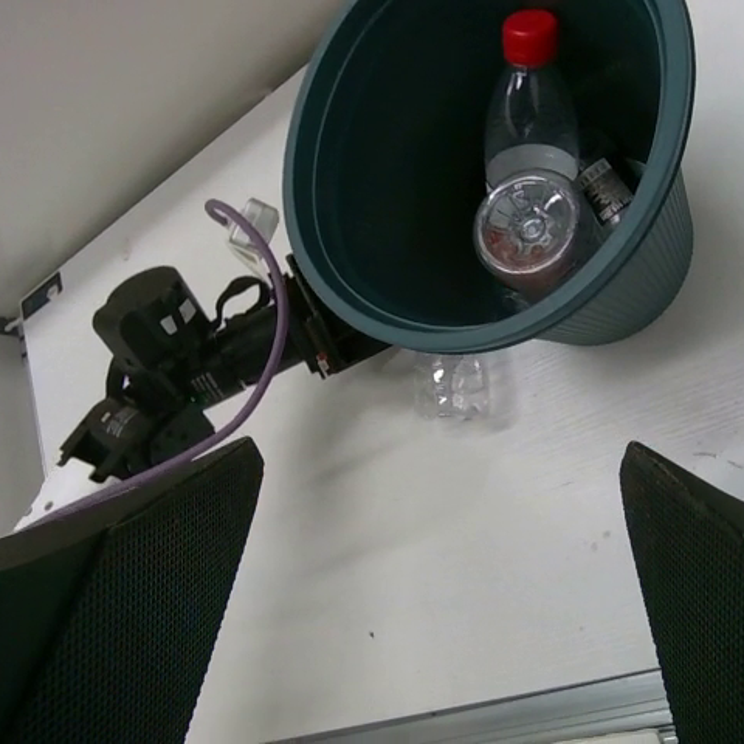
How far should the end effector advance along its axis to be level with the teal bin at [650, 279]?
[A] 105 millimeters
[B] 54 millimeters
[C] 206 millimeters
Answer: [C] 206 millimeters
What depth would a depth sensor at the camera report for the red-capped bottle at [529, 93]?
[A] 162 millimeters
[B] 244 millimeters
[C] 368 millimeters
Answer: [C] 368 millimeters
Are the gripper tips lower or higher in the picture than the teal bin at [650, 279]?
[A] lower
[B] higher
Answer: [A] lower
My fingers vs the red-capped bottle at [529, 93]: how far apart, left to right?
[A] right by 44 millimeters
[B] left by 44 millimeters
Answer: [A] right by 44 millimeters
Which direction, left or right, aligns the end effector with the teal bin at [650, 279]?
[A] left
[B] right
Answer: [B] right
